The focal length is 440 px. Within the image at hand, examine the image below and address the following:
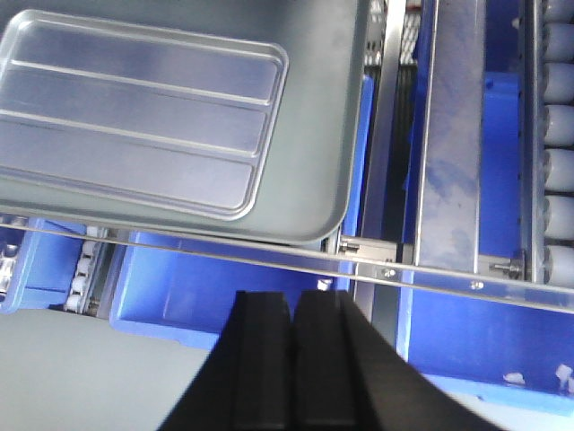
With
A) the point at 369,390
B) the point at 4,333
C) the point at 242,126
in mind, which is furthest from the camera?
the point at 4,333

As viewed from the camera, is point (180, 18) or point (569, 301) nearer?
point (569, 301)

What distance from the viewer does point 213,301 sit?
0.794 meters

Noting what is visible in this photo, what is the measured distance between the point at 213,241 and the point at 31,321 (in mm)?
919

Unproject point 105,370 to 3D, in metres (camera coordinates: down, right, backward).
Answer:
(0.367, -0.391, -0.961)

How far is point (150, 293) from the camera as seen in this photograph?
0.755 metres

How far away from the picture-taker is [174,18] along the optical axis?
361 millimetres

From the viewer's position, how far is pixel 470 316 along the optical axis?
760 mm

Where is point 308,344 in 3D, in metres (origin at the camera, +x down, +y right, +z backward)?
(0.030, 0.005, -0.091)

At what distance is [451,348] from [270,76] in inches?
24.40

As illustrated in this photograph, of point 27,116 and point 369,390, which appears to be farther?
point 27,116

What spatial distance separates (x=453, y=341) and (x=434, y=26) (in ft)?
1.951

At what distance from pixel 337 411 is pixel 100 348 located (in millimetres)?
1035

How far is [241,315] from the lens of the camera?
3.91 inches

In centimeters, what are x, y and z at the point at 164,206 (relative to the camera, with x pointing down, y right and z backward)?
(0.4, -8.1, -29.2)

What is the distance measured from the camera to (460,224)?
0.264 metres

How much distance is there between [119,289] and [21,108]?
43.0 centimetres

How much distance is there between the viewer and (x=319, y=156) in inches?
11.71

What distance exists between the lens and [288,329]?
0.095m

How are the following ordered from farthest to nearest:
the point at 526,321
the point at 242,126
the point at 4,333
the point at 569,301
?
the point at 4,333
the point at 526,321
the point at 242,126
the point at 569,301

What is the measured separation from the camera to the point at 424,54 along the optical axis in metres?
0.317

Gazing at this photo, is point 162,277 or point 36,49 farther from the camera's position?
point 162,277

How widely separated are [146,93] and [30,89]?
0.089 meters
